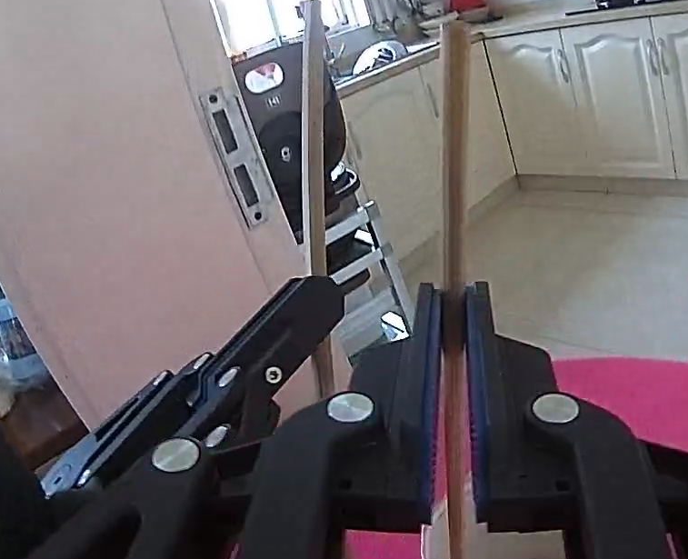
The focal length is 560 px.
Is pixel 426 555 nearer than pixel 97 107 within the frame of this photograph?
Yes

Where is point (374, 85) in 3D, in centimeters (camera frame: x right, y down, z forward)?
(10.3, -69.7, 194.6)

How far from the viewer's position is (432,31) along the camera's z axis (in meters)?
2.60

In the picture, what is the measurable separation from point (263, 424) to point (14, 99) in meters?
0.40

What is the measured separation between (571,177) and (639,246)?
664mm

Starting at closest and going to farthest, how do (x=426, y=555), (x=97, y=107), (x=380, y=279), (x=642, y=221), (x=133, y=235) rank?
(x=426, y=555), (x=97, y=107), (x=133, y=235), (x=380, y=279), (x=642, y=221)

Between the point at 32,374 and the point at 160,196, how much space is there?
349 millimetres

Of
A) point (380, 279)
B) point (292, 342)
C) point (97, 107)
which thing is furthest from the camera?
point (380, 279)

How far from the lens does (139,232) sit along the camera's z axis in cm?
49.0

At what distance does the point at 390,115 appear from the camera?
6.612 feet

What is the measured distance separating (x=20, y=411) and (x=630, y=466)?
723mm

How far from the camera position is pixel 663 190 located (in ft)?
6.58

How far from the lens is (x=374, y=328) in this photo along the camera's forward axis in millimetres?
1207

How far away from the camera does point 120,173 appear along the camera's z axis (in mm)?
468

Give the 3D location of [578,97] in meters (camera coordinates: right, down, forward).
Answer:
(0.946, -0.724, 2.045)

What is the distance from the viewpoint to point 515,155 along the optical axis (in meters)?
2.48

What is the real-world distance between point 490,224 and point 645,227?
699mm

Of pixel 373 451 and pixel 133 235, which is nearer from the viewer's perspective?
pixel 373 451

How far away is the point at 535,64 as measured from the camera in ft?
6.91

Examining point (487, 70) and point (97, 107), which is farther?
point (487, 70)

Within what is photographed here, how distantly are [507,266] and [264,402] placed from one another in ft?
6.46

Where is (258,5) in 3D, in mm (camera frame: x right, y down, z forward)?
(-440, -1242, 2381)

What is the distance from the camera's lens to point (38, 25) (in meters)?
0.39
